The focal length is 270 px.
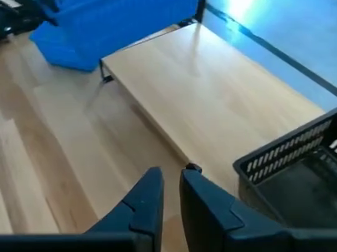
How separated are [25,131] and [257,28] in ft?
7.13

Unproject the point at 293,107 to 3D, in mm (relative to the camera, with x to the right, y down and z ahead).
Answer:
(163, -25, 371)

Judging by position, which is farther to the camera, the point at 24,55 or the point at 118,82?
the point at 24,55

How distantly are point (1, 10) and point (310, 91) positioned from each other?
169.7 centimetres

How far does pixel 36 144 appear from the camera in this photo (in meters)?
0.35

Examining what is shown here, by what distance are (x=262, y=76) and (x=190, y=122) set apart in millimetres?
147

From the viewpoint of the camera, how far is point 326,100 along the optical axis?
1679 mm

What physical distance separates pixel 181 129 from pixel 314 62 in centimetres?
192.4

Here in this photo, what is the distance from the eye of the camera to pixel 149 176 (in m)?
0.09

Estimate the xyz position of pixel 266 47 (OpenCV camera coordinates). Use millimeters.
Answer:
(701, -572, 2028)

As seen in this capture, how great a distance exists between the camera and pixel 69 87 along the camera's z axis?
1.415 feet

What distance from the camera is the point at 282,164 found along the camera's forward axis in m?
0.30

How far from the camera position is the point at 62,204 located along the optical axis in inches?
12.07

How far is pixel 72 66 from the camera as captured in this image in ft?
1.50

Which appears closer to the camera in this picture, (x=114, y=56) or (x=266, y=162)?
(x=266, y=162)

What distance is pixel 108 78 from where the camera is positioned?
451 mm

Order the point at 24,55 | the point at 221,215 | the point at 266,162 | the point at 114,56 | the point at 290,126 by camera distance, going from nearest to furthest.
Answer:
the point at 221,215 < the point at 266,162 < the point at 290,126 < the point at 114,56 < the point at 24,55
